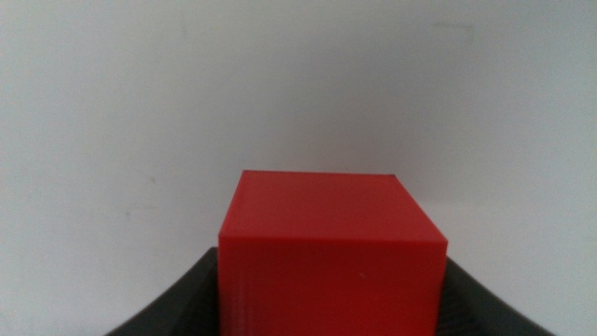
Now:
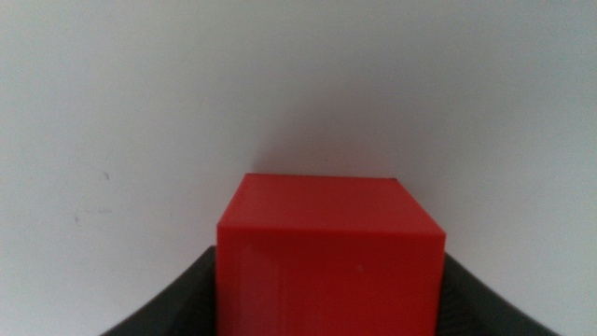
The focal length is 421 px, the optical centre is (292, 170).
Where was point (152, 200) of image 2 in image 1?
[188, 199]
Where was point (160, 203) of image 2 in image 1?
[194, 201]
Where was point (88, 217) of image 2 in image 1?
[137, 212]
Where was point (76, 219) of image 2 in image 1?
[128, 214]
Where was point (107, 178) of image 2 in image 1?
[154, 182]
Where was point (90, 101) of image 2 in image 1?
[144, 122]
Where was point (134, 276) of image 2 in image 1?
[172, 261]
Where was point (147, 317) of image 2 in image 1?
on the gripper
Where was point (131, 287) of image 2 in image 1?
[169, 269]
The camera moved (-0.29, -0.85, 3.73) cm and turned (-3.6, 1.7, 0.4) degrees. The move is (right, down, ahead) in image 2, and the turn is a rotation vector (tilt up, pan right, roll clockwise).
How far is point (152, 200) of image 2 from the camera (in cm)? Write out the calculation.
Match in image 1: (188, 199)
Lens distortion: small
Corrected for the turn = (188, 199) rotated by (3.6, -1.7, -0.4) degrees = (175, 173)
Disparity in y = 173 - 200 = -27 px
Pixels from centre = 173 - 170 = 3 px
Depth = (focal length * move down - pixels from centre * move ahead) / disparity = (421 * (-0.85) - 3 * 3.73) / (-27) = (-357.85 - 11.19) / (-27) = -369.04 / (-27) = 13.7 cm
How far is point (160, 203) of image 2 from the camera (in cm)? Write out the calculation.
Match in image 1: (194, 201)
Lens distortion: small
Corrected for the turn = (194, 201) rotated by (3.6, -1.7, -0.4) degrees = (181, 175)
Disparity in y = 175 - 203 = -28 px
Pixels from centre = 175 - 170 = 5 px
Depth = (focal length * move down - pixels from centre * move ahead) / disparity = (421 * (-0.85) - 5 * 3.73) / (-28) = (-357.85 - 18.65) / (-28) = -376.5 / (-28) = 13.4 cm
